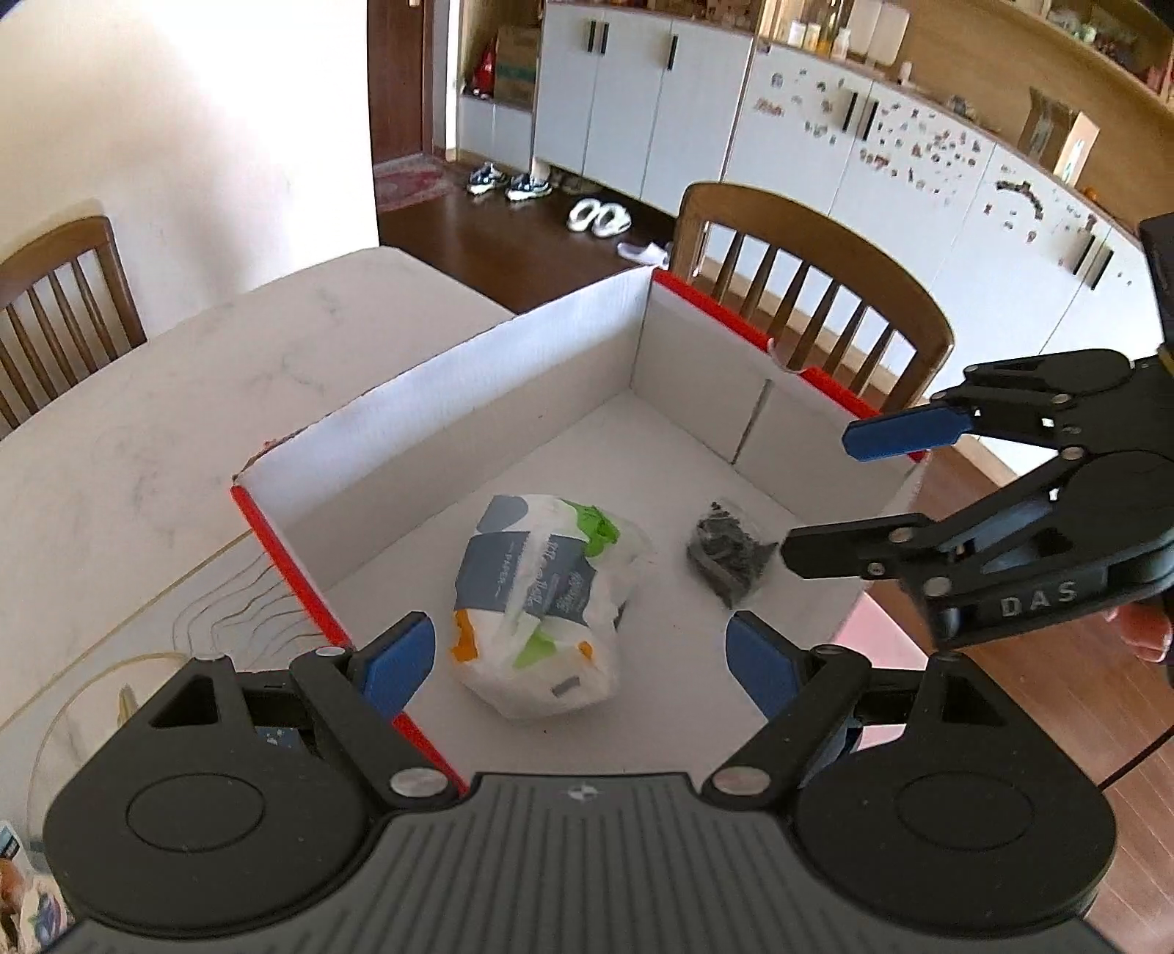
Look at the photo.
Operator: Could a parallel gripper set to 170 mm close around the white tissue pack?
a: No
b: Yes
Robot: b
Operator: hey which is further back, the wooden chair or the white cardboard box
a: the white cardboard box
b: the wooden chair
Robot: b
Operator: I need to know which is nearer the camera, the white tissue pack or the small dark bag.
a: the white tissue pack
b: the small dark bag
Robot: a
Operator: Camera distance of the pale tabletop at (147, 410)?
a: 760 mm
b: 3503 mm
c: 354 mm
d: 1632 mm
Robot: c
